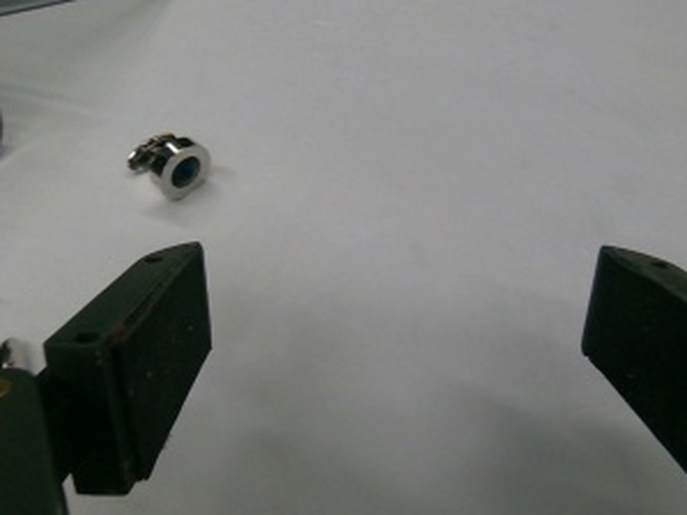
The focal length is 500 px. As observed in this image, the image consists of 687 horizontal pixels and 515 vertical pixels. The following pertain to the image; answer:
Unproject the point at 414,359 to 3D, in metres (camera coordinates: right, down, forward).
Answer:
(0.017, 0.025, 0.121)

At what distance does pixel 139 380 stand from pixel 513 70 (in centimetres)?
18.0

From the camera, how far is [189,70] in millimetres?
193

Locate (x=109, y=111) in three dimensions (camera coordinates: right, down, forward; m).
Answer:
(-0.083, -0.052, 0.178)

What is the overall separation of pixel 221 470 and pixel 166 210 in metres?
0.08

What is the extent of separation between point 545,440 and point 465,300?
39 mm

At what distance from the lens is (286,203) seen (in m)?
0.15

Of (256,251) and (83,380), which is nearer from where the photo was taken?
(83,380)

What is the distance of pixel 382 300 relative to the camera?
0.13 meters

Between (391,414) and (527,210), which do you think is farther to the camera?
(527,210)

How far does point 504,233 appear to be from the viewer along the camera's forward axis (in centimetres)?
14.4

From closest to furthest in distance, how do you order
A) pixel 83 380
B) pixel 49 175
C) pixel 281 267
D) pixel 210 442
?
pixel 83 380
pixel 210 442
pixel 281 267
pixel 49 175

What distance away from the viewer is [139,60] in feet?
0.65

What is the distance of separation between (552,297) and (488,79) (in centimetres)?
9.8

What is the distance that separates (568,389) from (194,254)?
9.0cm

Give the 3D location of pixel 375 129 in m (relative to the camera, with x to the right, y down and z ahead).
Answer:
(0.011, -0.044, 0.172)

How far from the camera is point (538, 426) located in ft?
0.36

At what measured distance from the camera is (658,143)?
16.7 cm

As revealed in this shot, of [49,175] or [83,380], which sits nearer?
[83,380]

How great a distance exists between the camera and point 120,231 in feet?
0.48

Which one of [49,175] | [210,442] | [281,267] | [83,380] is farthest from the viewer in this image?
[49,175]

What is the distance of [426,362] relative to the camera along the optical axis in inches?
4.75

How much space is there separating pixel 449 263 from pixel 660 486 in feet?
0.23
